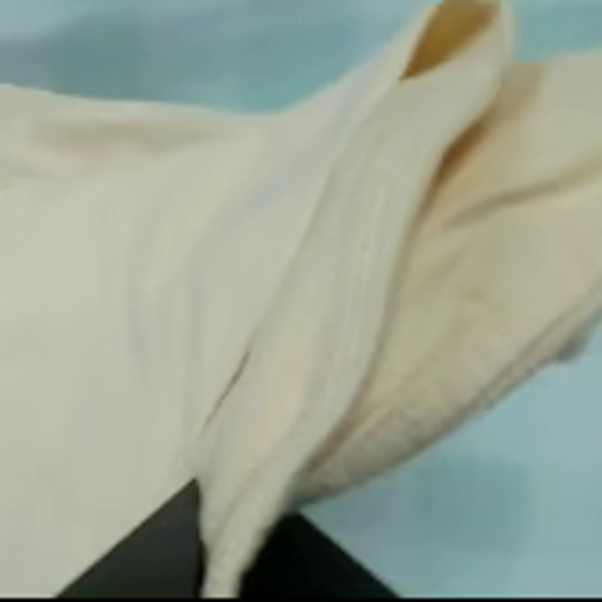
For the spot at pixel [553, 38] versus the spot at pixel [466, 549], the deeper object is the spot at pixel [466, 549].
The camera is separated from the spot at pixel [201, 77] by 0.302 metres.
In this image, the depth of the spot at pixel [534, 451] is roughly 0.300 metres.
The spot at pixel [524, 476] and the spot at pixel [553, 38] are 0.147 metres apart.
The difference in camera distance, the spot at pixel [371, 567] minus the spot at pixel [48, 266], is 0.123 metres.
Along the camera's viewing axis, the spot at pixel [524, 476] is 0.303 metres out.
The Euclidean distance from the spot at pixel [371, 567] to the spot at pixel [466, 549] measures 0.038 metres.
